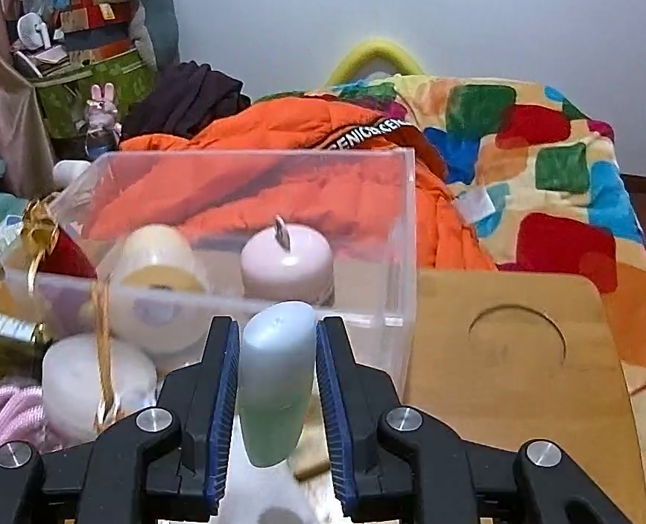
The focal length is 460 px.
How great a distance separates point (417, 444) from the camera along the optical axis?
7.1cm

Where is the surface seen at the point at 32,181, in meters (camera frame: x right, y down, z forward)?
(-1.310, -0.343, 1.765)

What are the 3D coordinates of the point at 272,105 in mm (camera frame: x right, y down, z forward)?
(-54, -173, 487)

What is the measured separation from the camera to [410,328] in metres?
0.20

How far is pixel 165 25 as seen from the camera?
1665mm

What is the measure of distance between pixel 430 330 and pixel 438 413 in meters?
0.07

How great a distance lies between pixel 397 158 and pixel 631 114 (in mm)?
1829

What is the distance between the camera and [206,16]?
1.73 meters

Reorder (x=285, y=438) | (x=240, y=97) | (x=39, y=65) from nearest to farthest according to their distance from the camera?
(x=285, y=438), (x=240, y=97), (x=39, y=65)

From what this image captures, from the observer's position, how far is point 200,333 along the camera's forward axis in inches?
9.09

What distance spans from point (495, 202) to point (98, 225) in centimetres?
59.0

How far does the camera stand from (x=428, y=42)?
1614mm

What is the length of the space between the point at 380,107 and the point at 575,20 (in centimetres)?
107.9

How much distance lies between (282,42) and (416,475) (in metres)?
1.93

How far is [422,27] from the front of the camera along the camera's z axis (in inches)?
62.34

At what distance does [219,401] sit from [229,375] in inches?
0.49

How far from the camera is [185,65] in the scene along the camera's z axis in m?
1.17

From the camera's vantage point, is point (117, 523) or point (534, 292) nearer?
point (117, 523)

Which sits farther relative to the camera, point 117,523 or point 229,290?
point 229,290

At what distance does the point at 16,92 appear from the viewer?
1.56m

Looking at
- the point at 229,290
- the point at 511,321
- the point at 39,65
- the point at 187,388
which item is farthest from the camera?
the point at 39,65

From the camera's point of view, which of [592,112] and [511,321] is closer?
[511,321]

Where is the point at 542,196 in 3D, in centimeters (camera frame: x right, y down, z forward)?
(35.0, -9.5, 66.9)
